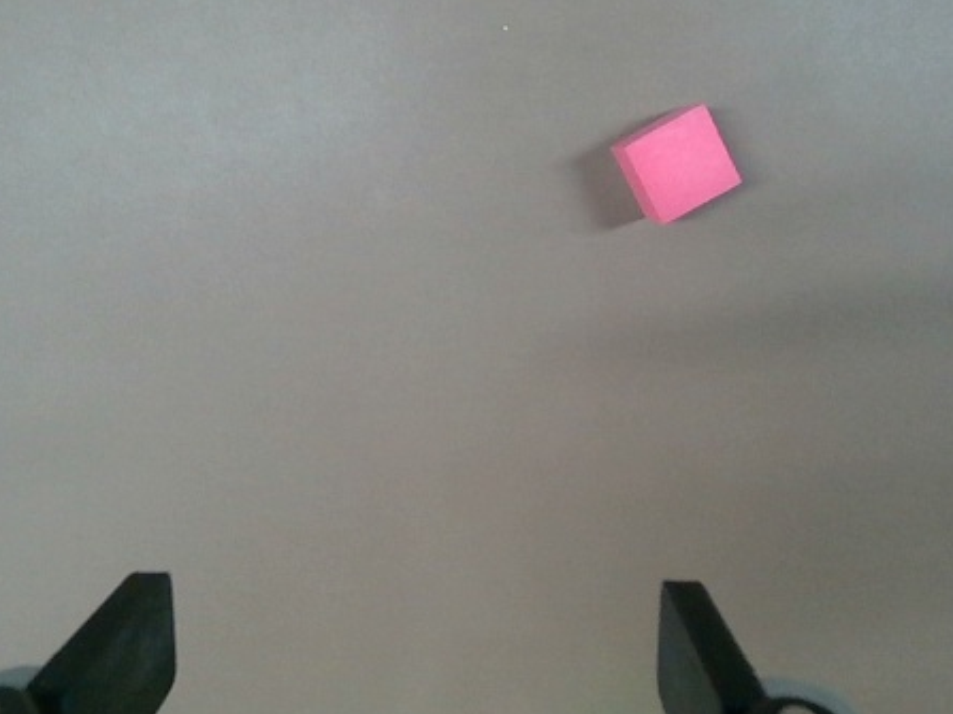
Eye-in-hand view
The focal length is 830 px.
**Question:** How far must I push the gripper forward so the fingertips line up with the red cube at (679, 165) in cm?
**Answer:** 39.8 cm

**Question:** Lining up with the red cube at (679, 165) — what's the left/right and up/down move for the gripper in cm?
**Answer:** right 14.9 cm / up 12.7 cm

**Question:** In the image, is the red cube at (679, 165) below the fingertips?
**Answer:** no

